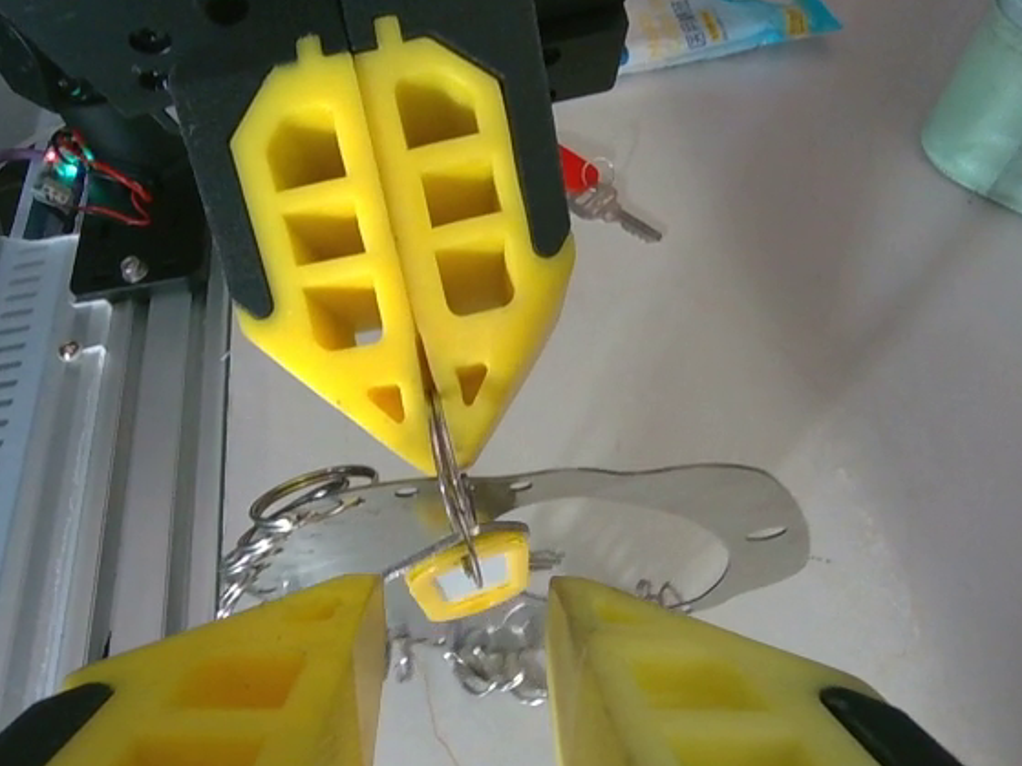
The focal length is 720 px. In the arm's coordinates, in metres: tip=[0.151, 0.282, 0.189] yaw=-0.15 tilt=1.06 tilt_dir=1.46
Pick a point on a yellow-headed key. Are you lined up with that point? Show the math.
Yellow-headed key: at (474, 574)
Spot straight below the gripper: (500, 745)
Error right in the image ~ -0.001 m
Error up in the image ~ 0.014 m
Image right, in the arm's axes = (cos(yaw), sin(yaw)) = (cos(-0.15), sin(-0.15)) = (0.989, -0.149)
Image up, in the arm's axes = (-sin(yaw), cos(yaw)) = (0.149, 0.989)
Move = error right * image right + error up * image up = -0.001 * (0.989, -0.149) + 0.014 * (0.149, 0.989) = (0.001, 0.014) m
Goal = tip + move = (0.151, 0.282) + (0.001, 0.014) = (0.152, 0.296) m
Length of the move = sqrt(0.001**2 + 0.014**2) = 0.014 m
Lined up (within 0.02 m)? 0.014 < 0.02, so yes
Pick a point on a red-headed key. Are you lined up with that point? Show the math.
Red-headed key: at (589, 191)
Spot straight below the gripper: (500, 745)
Error right in the image ~ 0.053 m
Error up in the image ~ 0.256 m
Image right, in the arm's axes = (cos(yaw), sin(yaw)) = (cos(-0.15), sin(-0.15)) = (0.989, -0.149)
Image up, in the arm's axes = (-sin(yaw), cos(yaw)) = (0.149, 0.989)
Move = error right * image right + error up * image up = 0.053 * (0.989, -0.149) + 0.256 * (0.149, 0.989) = (0.091, 0.245) m
Goal = tip + move = (0.151, 0.282) + (0.091, 0.245) = (0.242, 0.527) m
Length of the move = sqrt(0.091**2 + 0.245**2) = 0.261 m
Lined up (within 0.02 m)? 0.261 >= 0.02, so no
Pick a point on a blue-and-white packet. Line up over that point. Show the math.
Blue-and-white packet: at (728, 6)
Spot straight below the gripper: (500, 745)
Error right in the image ~ 0.145 m
Error up in the image ~ 0.383 m
Image right, in the arm's axes = (cos(yaw), sin(yaw)) = (cos(-0.15), sin(-0.15)) = (0.989, -0.149)
Image up, in the arm's axes = (-sin(yaw), cos(yaw)) = (0.149, 0.989)
Move = error right * image right + error up * image up = 0.145 * (0.989, -0.149) + 0.383 * (0.149, 0.989) = (0.200, 0.357) m
Goal = tip + move = (0.151, 0.282) + (0.200, 0.357) = (0.351, 0.639) m
Length of the move = sqrt(0.200**2 + 0.357**2) = 0.409 m
Lined up to begin with (within 0.02 m)? 0.409 >= 0.02, so no
